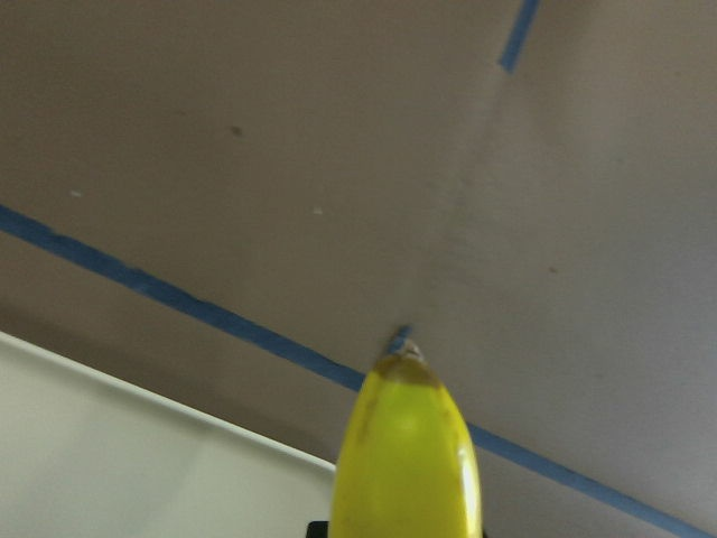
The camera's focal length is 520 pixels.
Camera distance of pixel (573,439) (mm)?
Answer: The depth is 318 millimetres.
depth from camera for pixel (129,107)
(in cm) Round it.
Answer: Pixel (129,107) sits about 24 centimetres away.
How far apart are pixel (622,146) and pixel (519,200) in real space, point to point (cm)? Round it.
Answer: Looks like 9 centimetres.
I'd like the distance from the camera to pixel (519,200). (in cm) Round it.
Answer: Roughly 31 centimetres from the viewpoint.
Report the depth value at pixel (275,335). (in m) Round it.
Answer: About 0.26 metres from the camera.
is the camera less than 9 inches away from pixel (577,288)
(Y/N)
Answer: N
